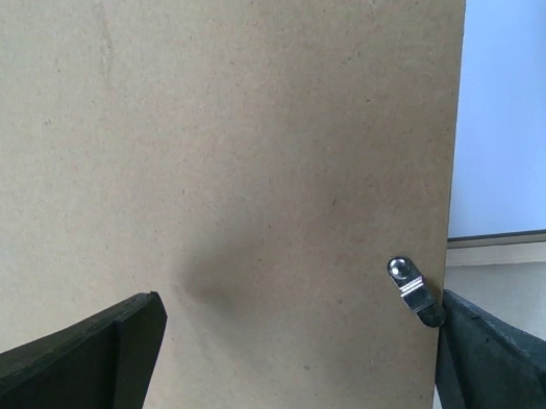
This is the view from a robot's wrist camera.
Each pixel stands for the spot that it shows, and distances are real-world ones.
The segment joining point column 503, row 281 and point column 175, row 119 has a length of 31 cm.
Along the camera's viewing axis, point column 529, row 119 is 33 cm out.
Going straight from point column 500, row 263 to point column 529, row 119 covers 12 cm.
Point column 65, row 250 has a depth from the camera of 18 cm.
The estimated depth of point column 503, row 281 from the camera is 35 cm.
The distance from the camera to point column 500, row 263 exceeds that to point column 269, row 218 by 21 cm.
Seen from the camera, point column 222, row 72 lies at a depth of 14 cm.
